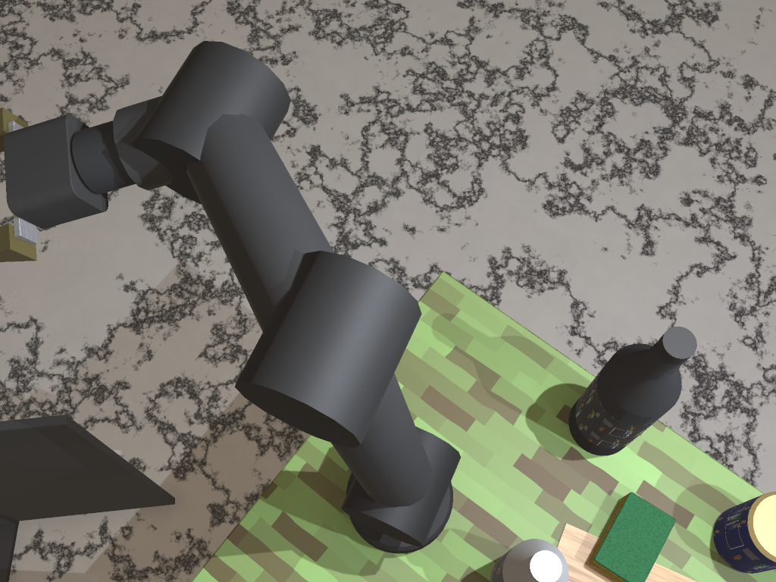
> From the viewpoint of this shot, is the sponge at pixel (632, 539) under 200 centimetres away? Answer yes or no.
yes
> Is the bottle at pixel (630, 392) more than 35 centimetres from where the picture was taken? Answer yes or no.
yes
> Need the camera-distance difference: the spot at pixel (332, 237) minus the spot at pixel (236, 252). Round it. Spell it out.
one hundred fifty-six centimetres
